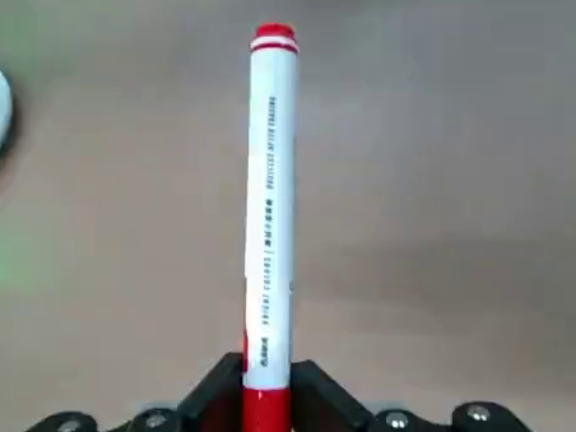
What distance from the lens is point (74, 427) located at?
0.11m

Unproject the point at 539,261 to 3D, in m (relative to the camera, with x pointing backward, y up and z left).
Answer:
(-0.265, -0.025, -0.137)

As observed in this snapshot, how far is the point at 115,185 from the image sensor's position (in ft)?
1.17

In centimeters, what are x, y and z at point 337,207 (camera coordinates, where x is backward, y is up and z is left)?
(-30.7, 0.6, -3.1)

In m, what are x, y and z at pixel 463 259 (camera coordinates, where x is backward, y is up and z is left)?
(-0.276, -0.024, -0.099)

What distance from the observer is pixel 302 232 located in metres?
0.31

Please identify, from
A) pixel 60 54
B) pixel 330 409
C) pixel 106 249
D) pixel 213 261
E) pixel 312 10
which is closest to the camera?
pixel 330 409

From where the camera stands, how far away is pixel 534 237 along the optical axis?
270mm

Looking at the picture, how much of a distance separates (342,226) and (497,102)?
125 millimetres

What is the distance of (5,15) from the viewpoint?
45.8 centimetres

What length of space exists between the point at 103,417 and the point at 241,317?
10.1cm

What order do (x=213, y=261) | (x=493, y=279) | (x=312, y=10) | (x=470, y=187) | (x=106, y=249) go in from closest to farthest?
(x=493, y=279) < (x=470, y=187) < (x=213, y=261) < (x=106, y=249) < (x=312, y=10)

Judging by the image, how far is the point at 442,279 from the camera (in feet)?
0.90

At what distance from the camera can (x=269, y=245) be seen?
140 mm

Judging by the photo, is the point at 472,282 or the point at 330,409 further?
the point at 472,282

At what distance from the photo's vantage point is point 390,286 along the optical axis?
281 mm

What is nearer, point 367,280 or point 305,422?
point 305,422

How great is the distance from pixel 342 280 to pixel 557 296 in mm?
115

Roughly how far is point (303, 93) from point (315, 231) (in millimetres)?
102

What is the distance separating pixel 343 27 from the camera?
13.90 inches

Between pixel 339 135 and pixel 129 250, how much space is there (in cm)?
16.0

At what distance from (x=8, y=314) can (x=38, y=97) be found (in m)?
0.18

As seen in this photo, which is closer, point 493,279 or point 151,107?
point 493,279
